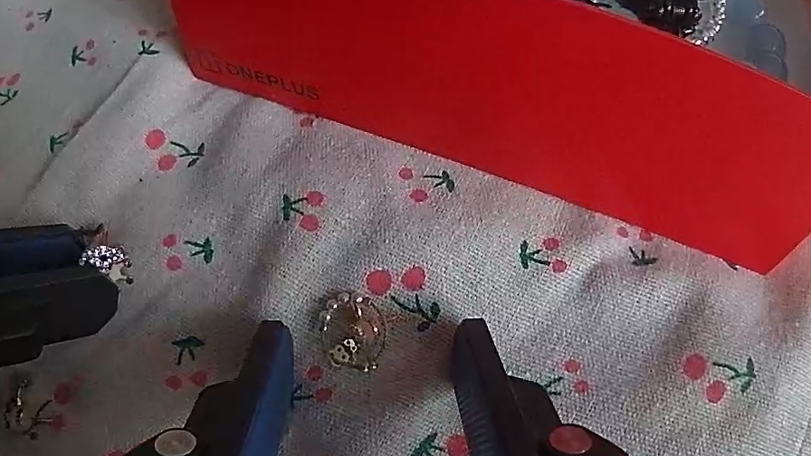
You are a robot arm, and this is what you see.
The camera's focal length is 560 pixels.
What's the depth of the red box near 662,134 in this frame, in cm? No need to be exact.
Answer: 11 centimetres
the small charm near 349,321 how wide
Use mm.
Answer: 15 millimetres
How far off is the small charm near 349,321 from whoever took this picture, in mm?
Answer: 122 millimetres
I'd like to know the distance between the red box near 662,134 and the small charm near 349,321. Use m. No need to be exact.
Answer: 0.08 metres
